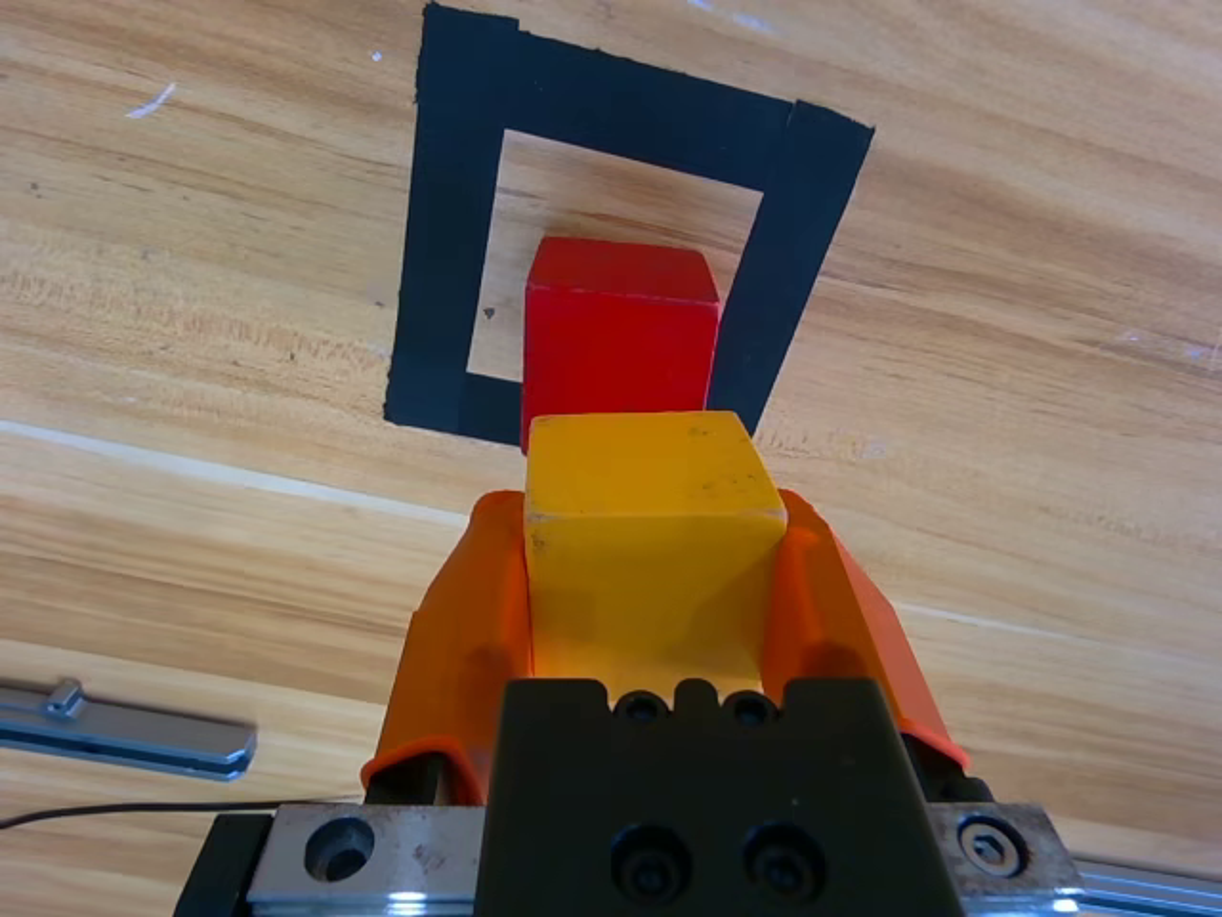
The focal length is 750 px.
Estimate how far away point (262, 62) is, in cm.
16.4
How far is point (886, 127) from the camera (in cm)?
16.9
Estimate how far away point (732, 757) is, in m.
0.073
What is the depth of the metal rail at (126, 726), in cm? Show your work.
Real size ≈ 2.2 cm
Edge pixels: (120, 766), (130, 703)
Size in the image = √((130 − 120)² + (766 − 703)²) = 64 px
Depth = focal length × real size / size in the image = 750 × 2.2 / 64 = 25.8 cm
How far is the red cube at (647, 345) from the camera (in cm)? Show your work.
Real size ≈ 3.9 cm
Edge pixels: (523, 342), (716, 347)
Size in the image = √((716 − 523)² + (347 − 342)²) = 193 px
Depth = focal length × real size / size in the image = 750 × 3.9 / 193 = 15.2 cm
